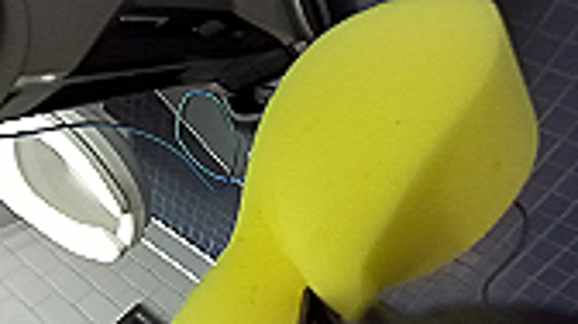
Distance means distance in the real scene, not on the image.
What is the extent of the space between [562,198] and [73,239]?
3.649 feet

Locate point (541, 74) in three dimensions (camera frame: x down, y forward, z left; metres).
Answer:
(-0.157, 0.515, -0.452)

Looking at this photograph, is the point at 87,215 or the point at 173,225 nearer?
the point at 87,215

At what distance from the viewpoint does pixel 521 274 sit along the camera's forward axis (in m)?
0.66

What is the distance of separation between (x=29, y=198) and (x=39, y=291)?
1.351 feet

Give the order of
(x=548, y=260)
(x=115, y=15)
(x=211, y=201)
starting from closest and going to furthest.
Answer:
(x=115, y=15), (x=548, y=260), (x=211, y=201)

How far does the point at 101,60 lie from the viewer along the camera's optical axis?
187 millimetres

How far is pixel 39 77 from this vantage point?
157 millimetres

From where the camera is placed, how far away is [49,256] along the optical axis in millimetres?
1068

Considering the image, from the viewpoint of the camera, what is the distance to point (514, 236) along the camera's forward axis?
0.64 metres

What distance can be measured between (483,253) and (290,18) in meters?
0.67

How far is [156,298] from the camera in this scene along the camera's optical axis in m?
1.03

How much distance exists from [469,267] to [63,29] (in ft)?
2.78

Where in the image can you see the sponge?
(387, 156)

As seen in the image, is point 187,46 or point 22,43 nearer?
point 22,43

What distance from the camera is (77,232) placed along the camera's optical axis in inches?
30.40

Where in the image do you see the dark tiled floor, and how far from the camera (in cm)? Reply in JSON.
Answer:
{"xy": [552, 180], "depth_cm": 56.9}

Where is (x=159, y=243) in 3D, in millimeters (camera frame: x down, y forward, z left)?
(299, 1147, 462)

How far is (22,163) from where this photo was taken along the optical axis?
30.20 inches
